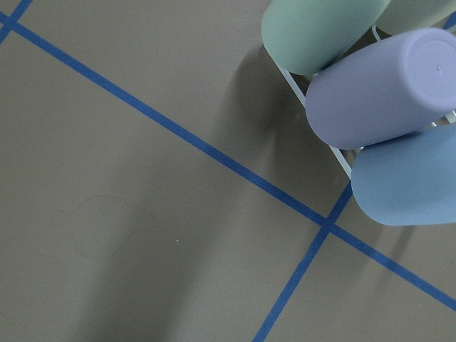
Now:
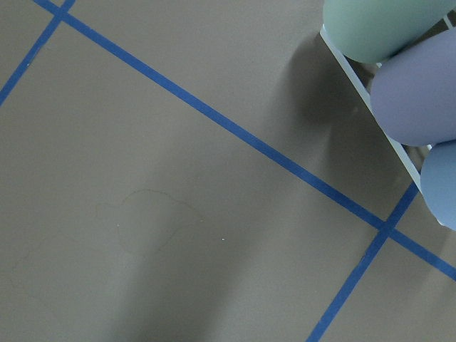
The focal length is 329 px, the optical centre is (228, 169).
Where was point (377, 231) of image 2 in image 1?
[320, 227]
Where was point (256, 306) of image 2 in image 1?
[210, 303]
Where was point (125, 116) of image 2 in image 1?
[78, 124]
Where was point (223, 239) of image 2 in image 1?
[177, 240]
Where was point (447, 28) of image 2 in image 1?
[375, 41]
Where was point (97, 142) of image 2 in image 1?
[50, 151]
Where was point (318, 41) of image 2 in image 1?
[263, 53]
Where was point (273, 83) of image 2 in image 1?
[222, 92]
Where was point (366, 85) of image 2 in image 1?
[305, 95]
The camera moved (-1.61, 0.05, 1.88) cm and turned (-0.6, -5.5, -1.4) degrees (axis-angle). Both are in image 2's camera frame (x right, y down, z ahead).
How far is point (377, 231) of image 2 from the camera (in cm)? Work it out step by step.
In image 1: (320, 227)
Lens distortion: small
Corrected for the turn = (320, 227) rotated by (0.6, 5.5, 1.4) degrees = (353, 228)
Disparity in x = 353 - 377 = -24 px
Pixels from centre = 353 - 228 = 125 px
Depth = (focal length × move right - pixels from centre × move ahead) / disparity = (329 × (-1.61) - 125 × 1.88) / (-24) = (-529.69 - 235) / (-24) = -764.69 / (-24) = 31.9 cm
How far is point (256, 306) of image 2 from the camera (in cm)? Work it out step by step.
In image 1: (210, 303)
Lens distortion: small
Corrected for the turn = (210, 303) rotated by (0.6, 5.5, 1.4) degrees = (238, 299)
Disparity in x = 238 - 256 = -18 px
Pixels from centre = 238 - 228 = 10 px
Depth = (focal length × move right - pixels from centre × move ahead) / disparity = (329 × (-1.61) - 10 × 1.88) / (-18) = (-529.69 - 18.8) / (-18) = -548.49 / (-18) = 30.5 cm
